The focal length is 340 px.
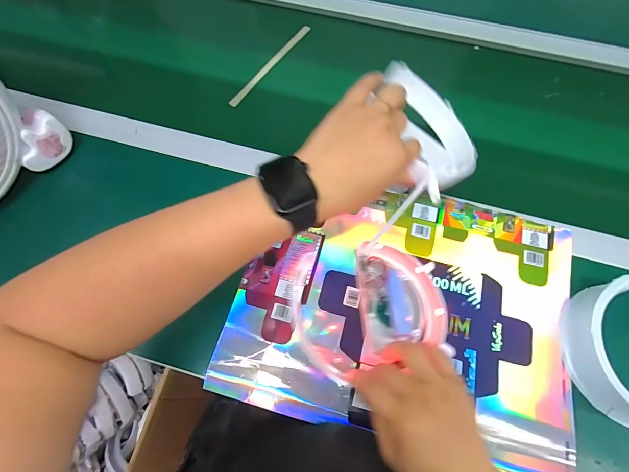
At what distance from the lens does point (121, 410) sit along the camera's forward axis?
28.61 inches

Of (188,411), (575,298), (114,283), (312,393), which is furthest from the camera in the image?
(188,411)

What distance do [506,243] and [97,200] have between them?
58.9 centimetres

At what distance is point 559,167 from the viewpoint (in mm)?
627

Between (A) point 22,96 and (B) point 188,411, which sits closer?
(A) point 22,96

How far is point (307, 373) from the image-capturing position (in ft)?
1.15

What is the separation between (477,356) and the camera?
0.36 m

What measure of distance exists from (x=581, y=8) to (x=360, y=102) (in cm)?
76.0

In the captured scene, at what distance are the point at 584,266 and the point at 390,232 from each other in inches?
8.83

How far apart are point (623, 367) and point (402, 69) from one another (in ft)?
1.43

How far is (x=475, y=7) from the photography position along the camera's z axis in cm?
83.5

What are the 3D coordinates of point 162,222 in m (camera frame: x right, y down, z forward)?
(-0.114, -0.010, 0.252)

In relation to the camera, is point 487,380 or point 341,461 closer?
point 341,461

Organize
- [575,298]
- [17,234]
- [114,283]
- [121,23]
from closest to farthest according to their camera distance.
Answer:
[114,283], [575,298], [17,234], [121,23]

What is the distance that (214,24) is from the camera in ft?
2.78

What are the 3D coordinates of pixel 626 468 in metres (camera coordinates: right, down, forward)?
(0.301, 0.223, 0.322)

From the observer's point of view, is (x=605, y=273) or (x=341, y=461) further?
(x=605, y=273)

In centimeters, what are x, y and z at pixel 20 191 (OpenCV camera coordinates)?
(-37.6, -5.7, 42.9)

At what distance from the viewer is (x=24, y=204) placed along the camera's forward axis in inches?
17.37

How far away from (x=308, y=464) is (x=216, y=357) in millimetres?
159

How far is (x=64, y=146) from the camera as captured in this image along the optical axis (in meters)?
0.44

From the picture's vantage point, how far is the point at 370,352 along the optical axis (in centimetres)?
33.7

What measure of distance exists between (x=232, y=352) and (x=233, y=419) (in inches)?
6.46
